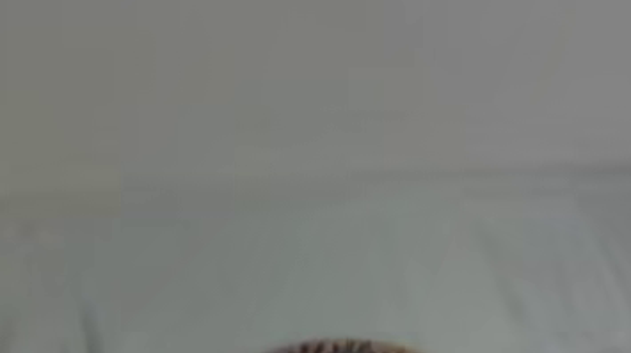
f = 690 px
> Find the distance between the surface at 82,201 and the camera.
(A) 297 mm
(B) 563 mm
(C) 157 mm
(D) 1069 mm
(B)
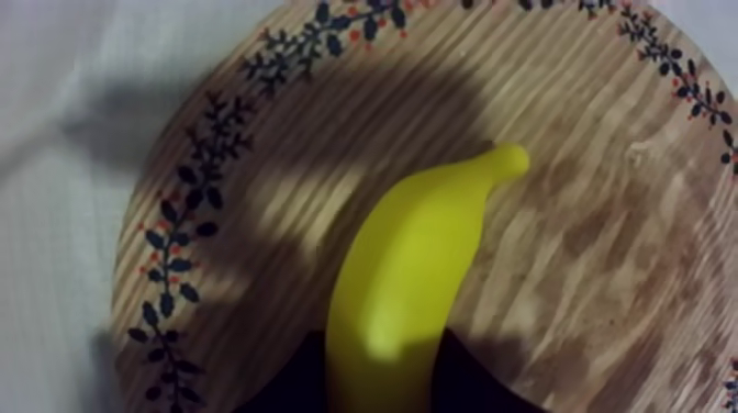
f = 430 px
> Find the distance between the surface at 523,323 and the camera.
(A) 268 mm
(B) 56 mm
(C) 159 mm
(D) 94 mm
(C)
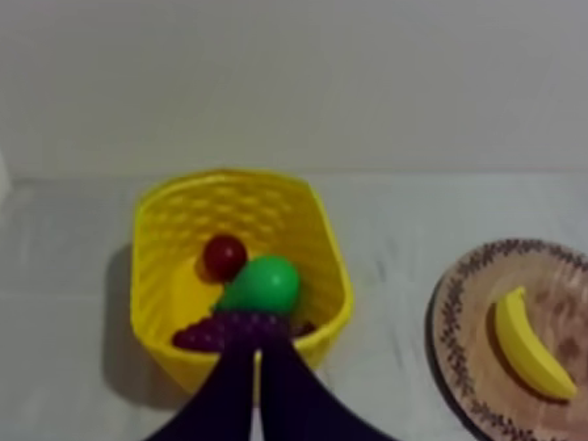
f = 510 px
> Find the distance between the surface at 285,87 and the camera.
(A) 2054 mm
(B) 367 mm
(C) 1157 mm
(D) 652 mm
(D)
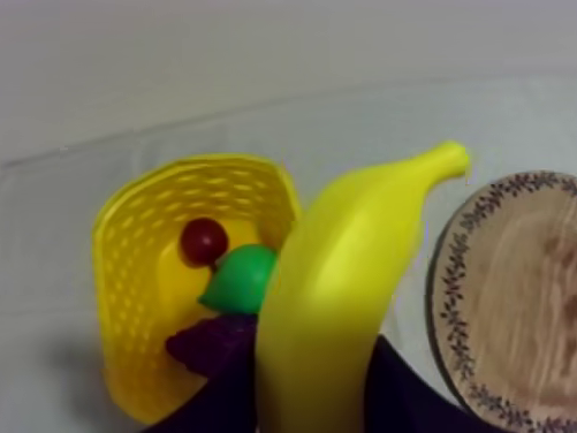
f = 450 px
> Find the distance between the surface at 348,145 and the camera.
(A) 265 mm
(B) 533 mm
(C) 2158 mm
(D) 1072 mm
(B)
